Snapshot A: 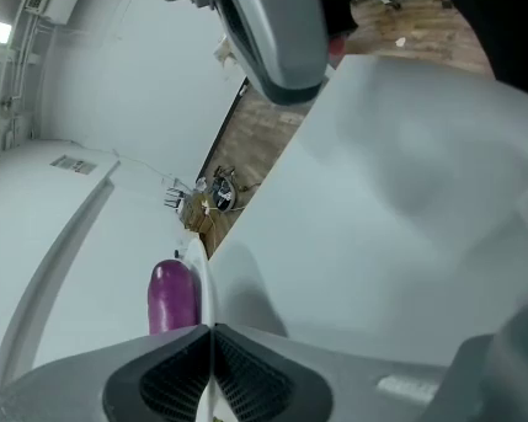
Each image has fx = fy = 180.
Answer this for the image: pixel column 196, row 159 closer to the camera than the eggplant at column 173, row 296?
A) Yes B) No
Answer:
B)
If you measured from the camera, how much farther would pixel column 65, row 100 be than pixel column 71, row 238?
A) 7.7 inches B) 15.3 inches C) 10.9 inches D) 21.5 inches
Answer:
D)
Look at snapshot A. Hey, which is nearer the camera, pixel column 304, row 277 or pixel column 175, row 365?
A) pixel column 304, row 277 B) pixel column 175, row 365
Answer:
B)
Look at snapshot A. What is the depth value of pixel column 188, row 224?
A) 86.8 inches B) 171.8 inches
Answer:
A)
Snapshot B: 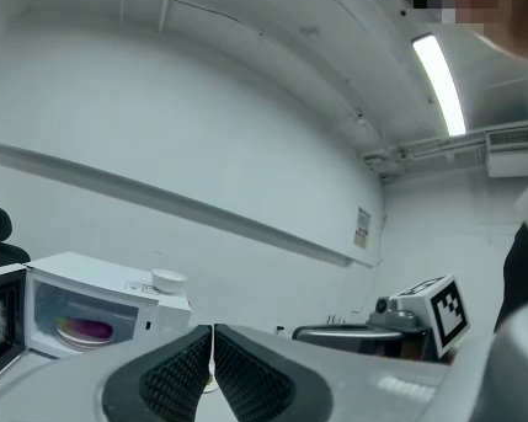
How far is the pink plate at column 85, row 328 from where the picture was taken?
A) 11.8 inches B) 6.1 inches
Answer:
A)
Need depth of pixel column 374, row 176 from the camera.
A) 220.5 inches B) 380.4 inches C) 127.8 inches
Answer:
C)
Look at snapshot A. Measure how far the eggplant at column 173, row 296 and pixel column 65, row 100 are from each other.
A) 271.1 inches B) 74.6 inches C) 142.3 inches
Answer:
C)
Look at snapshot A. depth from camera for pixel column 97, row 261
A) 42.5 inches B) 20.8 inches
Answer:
A)
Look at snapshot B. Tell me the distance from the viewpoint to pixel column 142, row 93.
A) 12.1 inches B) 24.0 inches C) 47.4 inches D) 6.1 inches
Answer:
C)
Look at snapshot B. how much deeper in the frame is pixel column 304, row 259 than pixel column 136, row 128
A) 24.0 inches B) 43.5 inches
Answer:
B)
